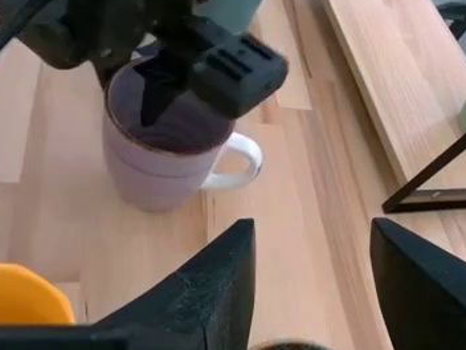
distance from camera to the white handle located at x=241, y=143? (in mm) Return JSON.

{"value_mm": 307}

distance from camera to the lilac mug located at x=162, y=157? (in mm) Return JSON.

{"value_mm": 267}

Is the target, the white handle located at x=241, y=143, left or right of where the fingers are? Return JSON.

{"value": "left"}

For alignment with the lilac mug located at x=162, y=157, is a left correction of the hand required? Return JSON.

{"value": true}

